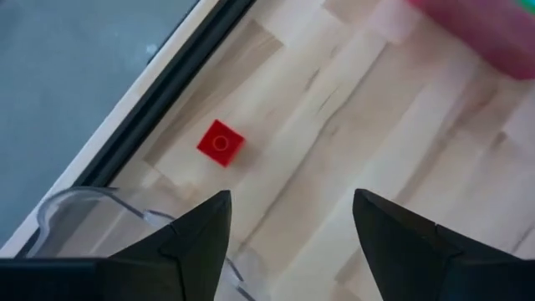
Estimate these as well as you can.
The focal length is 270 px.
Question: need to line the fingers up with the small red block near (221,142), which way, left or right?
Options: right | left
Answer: left

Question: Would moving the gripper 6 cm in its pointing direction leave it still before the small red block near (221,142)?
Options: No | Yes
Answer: Yes

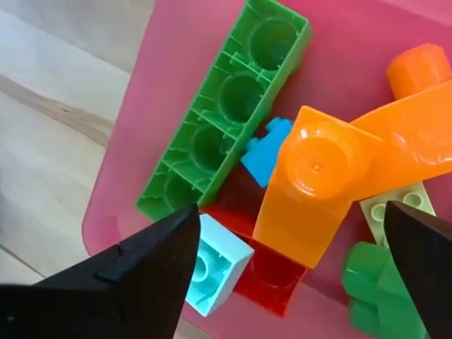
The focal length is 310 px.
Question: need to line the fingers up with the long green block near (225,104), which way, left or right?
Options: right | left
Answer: left

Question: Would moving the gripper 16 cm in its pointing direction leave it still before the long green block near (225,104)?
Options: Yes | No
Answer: No

